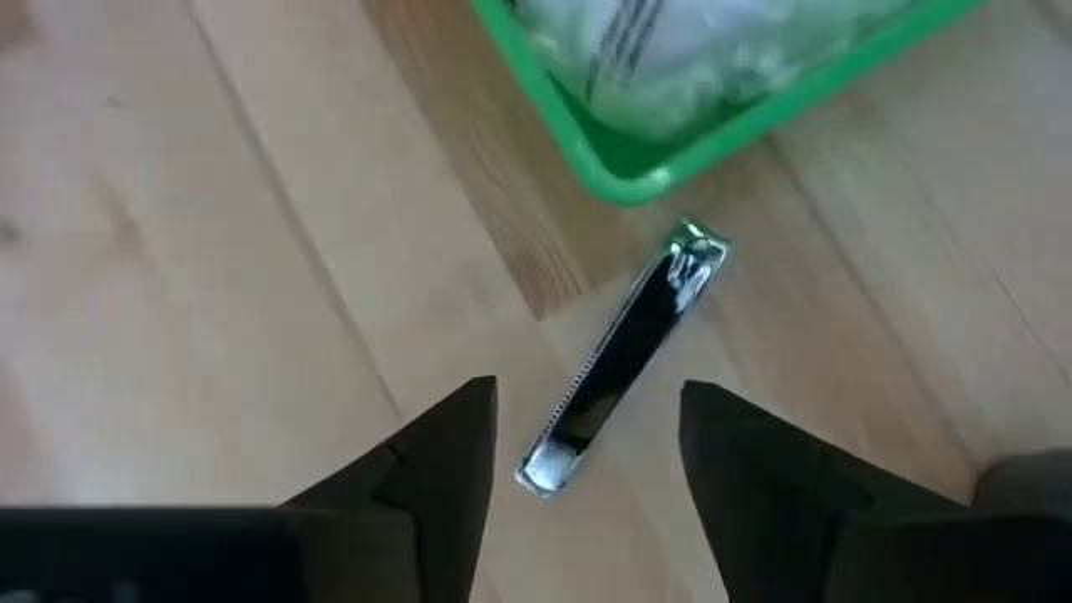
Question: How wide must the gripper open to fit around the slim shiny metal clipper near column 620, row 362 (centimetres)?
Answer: Around 1.3 centimetres across.

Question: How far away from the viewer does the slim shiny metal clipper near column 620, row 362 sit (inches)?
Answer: It's 5.5 inches away.

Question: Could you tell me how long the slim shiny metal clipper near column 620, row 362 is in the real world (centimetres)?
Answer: Maybe 8.2 centimetres.

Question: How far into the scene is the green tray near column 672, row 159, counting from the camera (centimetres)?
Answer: Its depth is about 8.5 centimetres.

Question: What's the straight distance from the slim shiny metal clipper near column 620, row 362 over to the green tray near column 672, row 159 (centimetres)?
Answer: ~6.6 centimetres

